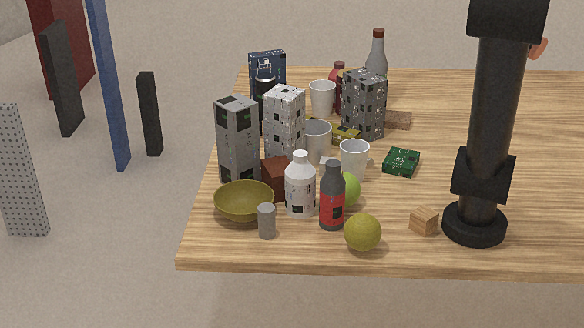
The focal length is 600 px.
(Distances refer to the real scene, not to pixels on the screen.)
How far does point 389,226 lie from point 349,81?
0.42 metres

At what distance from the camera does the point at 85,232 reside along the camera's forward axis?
248.7 centimetres

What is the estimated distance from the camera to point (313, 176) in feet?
3.95

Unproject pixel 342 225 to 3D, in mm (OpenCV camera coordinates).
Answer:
(102, 124, 1214)

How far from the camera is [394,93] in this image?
176.4 centimetres

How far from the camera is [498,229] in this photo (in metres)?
1.15

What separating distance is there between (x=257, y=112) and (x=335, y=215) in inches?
10.81

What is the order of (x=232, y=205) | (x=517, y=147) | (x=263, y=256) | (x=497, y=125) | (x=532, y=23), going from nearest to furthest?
(x=532, y=23), (x=497, y=125), (x=263, y=256), (x=232, y=205), (x=517, y=147)

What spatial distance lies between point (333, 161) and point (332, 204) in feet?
0.28

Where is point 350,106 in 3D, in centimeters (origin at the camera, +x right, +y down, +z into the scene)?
(14.8, -14.4, 150.6)

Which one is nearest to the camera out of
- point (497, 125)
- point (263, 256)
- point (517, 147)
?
point (497, 125)

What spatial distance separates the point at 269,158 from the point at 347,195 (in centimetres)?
20.2

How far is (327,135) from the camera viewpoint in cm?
139.6

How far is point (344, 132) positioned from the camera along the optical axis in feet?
4.88

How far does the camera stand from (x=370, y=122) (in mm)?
1486

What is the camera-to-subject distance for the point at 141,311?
6.894 feet

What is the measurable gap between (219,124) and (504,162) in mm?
575

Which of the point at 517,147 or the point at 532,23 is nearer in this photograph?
the point at 532,23

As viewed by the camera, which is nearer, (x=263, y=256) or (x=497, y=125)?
(x=497, y=125)

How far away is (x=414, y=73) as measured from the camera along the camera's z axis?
6.200 ft

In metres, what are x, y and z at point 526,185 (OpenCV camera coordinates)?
(0.526, 0.047, 1.345)

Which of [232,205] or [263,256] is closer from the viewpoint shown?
[263,256]

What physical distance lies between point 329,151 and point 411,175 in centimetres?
20.0
